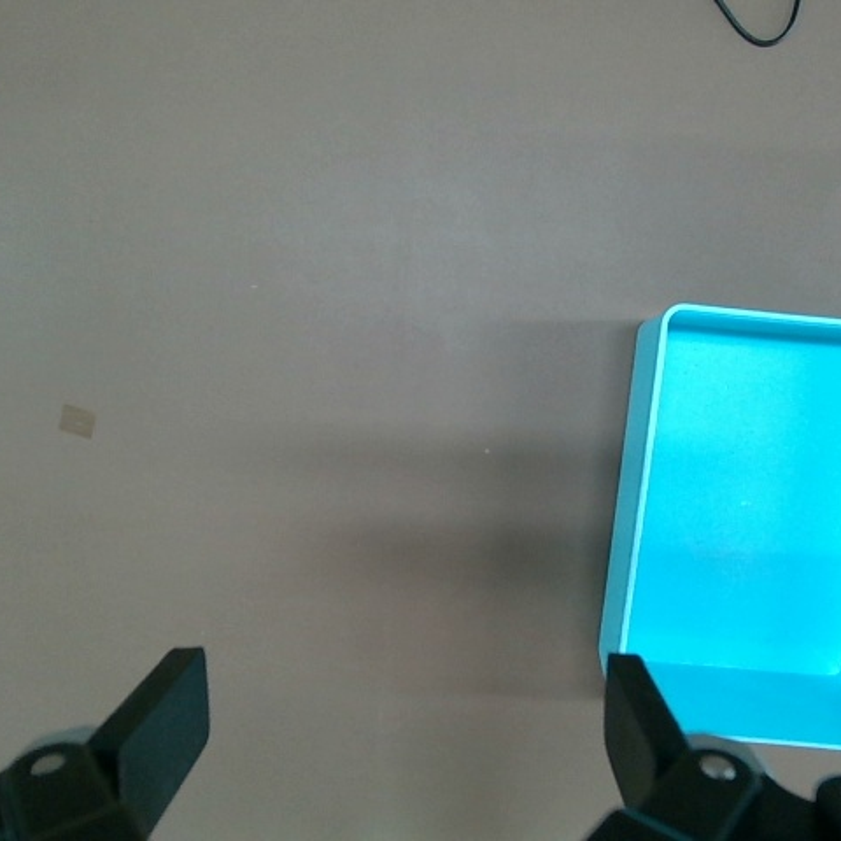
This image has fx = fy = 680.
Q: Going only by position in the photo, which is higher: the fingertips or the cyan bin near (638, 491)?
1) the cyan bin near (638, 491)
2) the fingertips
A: 1) the cyan bin near (638, 491)
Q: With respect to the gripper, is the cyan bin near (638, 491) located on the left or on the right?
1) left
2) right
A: 2) right
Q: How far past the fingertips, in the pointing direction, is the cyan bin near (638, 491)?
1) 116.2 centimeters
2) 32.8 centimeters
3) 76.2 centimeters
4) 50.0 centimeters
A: 2) 32.8 centimeters
